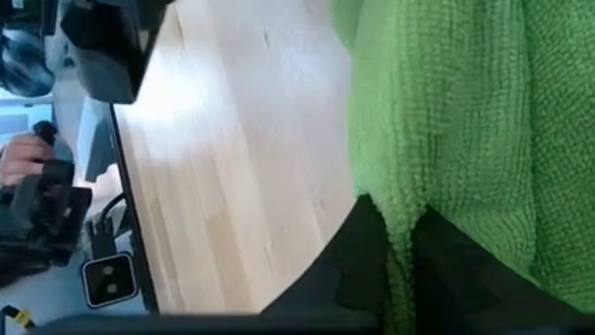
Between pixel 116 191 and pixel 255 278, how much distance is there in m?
0.30

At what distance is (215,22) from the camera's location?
0.873 ft

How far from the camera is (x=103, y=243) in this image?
49.6 cm

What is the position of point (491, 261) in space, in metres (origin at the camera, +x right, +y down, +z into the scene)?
(0.030, 0.015, 0.069)

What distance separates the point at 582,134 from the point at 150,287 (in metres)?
0.47

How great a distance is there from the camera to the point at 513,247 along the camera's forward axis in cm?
10.1

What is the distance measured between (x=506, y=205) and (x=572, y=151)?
0.75 inches

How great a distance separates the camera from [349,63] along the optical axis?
168 millimetres

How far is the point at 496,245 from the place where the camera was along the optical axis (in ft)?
0.33

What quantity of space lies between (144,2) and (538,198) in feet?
0.39

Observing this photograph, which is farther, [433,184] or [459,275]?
[433,184]

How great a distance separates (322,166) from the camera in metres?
0.20

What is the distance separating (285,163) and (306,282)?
156 millimetres

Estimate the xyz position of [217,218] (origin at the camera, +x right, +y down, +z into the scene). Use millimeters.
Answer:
(-52, 34, 315)

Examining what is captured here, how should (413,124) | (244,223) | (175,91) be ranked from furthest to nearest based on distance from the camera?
1. (175,91)
2. (244,223)
3. (413,124)

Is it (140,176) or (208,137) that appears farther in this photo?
(140,176)

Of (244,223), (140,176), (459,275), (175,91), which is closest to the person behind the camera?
(459,275)

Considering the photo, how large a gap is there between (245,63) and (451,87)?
0.535 feet

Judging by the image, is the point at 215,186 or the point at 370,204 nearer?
the point at 370,204

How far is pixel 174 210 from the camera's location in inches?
15.58

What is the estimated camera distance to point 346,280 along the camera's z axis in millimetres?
67

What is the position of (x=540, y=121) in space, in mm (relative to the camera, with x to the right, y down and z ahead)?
(56, -10, 101)

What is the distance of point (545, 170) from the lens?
0.10 m
